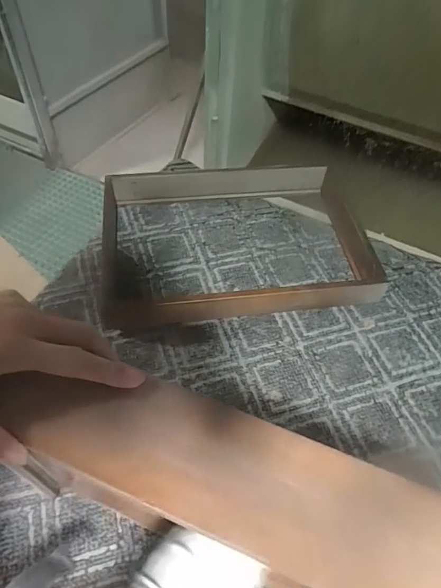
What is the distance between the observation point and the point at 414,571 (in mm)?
230

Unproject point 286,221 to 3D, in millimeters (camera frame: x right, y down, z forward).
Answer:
(147, -161, 898)

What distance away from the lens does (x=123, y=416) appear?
0.280 m

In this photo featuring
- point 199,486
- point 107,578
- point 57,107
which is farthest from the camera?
point 57,107

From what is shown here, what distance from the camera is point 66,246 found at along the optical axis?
192.2 cm

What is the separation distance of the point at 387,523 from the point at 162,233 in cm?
72.3

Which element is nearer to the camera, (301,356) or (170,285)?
(301,356)

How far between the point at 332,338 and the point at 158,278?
0.351 m

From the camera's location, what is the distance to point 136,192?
883 millimetres

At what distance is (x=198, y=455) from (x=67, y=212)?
216.5 centimetres

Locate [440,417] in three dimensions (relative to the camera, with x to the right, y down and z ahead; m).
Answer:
(0.355, 0.200, 0.649)

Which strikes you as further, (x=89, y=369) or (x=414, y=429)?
(x=414, y=429)

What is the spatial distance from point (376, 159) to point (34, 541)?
1.842 m

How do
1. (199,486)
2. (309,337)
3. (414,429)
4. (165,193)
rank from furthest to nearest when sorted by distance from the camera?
(165,193)
(309,337)
(414,429)
(199,486)

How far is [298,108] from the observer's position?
1594 mm

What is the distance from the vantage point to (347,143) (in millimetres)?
1750

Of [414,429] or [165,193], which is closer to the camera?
[414,429]

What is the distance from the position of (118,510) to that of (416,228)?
2.070 metres

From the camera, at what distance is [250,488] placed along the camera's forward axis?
0.257 metres

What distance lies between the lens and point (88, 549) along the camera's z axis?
52.7 centimetres

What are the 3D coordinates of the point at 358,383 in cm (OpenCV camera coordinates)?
(23.2, 15.1, 67.9)

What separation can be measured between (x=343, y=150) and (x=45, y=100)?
1550 mm

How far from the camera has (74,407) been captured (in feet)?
0.918
